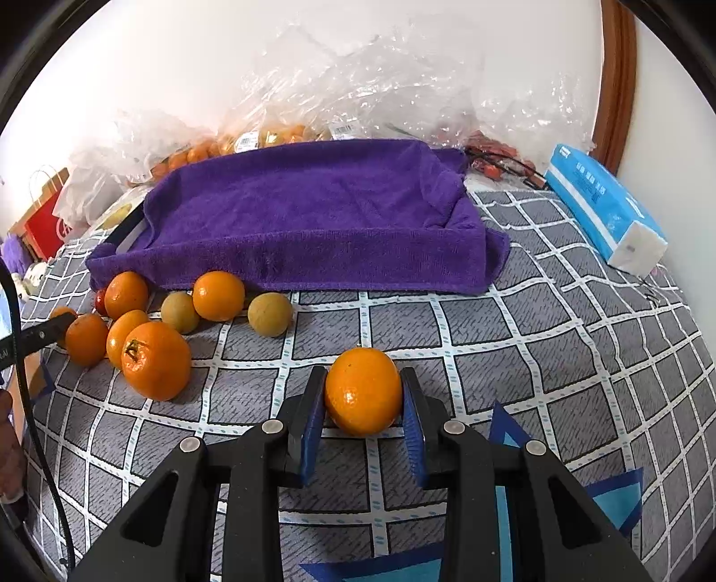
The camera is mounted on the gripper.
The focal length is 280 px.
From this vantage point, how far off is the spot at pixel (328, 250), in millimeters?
The camera sees the spot at pixel (328, 250) at a depth of 154 mm.
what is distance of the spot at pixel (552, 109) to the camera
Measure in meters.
From the lens, the spot at pixel (552, 109) is about 0.266 m away.
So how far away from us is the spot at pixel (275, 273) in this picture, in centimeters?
In this image, the depth of the spot at pixel (275, 273) is roughly 16.3 cm.
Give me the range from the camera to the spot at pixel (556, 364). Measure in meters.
From the viewpoint of this photo, the spot at pixel (556, 364) is 0.120 m away.
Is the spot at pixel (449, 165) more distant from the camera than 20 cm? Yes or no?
yes
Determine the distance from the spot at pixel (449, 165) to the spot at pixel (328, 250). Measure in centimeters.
The spot at pixel (449, 165) and the spot at pixel (328, 250) are 22.9 cm apart.
